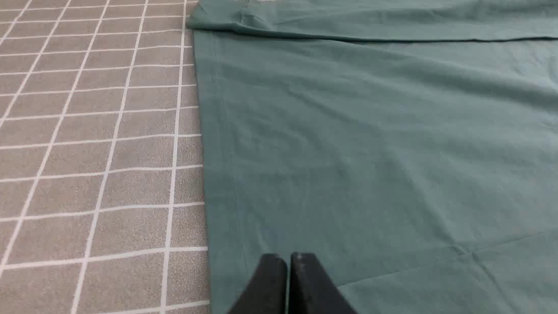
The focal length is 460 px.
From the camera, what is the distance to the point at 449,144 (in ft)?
1.190

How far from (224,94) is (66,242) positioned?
7.47 inches

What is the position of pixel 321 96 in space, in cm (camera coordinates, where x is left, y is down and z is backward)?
(-3.8, -5.4, -41.2)

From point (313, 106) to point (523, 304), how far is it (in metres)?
0.220

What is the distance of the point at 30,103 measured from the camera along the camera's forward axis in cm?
40.4

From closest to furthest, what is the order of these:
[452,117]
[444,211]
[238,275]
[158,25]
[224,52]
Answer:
[238,275] < [444,211] < [452,117] < [224,52] < [158,25]

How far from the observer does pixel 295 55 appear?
470mm

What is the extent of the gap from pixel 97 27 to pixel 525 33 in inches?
18.37

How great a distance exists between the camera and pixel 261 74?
442mm

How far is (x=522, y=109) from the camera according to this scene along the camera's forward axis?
0.394m

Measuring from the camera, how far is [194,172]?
33.6 centimetres

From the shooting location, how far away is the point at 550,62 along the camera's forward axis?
17.58 inches

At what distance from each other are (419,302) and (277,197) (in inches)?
4.47

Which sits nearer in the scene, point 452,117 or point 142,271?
point 142,271

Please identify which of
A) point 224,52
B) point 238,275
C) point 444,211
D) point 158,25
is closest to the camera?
point 238,275

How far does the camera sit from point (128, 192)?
31.9cm

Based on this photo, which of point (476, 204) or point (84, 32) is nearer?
point (476, 204)

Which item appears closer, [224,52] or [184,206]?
[184,206]

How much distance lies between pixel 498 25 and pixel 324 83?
22.9 cm

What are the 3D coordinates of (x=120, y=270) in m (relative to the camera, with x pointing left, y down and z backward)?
(0.093, 0.067, -0.269)

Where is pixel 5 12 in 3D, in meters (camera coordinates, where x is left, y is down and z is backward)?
(0.324, -0.171, -0.551)

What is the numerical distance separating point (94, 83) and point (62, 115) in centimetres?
5.4

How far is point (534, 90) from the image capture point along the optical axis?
406mm
